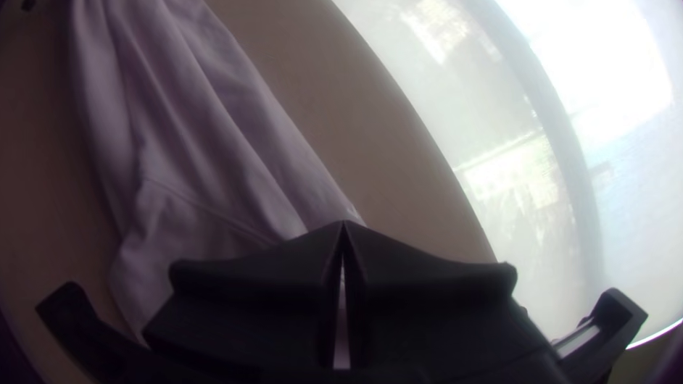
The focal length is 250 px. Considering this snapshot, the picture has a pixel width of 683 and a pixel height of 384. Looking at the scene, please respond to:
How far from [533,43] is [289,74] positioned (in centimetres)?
37.2

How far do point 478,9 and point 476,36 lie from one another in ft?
0.167

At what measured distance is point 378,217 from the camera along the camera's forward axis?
0.744 ft

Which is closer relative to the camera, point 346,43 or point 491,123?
point 346,43

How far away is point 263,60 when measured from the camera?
0.673 ft

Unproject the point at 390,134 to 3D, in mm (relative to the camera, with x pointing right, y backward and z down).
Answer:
(55, -270, -64)

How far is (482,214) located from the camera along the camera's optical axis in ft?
1.108

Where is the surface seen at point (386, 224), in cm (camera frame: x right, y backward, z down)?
(4.2, -22.9, 3.1)

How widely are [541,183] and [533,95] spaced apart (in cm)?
15.8

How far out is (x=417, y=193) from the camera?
0.871 feet

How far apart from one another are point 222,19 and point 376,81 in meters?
0.199

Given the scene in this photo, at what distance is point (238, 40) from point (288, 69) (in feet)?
0.201

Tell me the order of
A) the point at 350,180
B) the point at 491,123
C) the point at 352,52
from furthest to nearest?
the point at 491,123, the point at 352,52, the point at 350,180

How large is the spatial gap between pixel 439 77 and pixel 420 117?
0.134 meters

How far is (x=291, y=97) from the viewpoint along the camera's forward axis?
0.696 ft

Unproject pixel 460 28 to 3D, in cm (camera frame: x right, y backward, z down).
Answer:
(20.1, -31.6, -26.8)

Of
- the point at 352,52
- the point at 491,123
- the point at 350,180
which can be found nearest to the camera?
the point at 350,180

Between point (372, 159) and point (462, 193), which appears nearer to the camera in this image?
point (372, 159)

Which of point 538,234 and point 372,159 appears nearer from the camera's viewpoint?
point 372,159

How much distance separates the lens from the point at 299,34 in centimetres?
24.0

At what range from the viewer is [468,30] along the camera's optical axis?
0.309 m

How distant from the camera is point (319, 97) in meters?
0.230

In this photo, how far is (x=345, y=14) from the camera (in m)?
0.304
